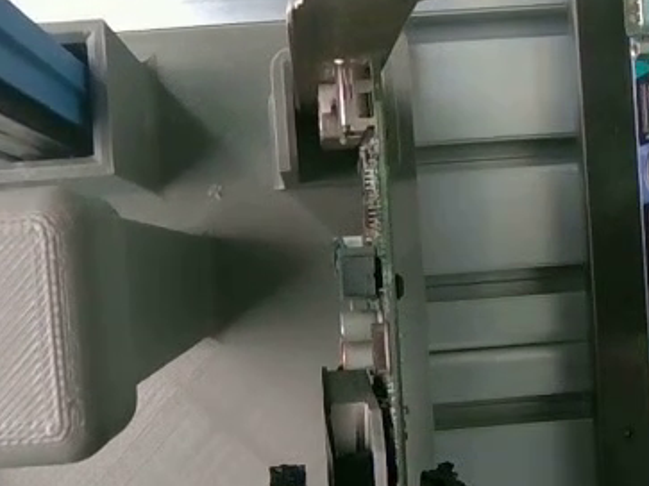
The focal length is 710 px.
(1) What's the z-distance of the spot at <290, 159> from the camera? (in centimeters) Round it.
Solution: 17 cm
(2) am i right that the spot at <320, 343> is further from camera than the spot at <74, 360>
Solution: Yes
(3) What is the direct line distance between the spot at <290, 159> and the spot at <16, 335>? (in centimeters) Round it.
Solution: 11 cm
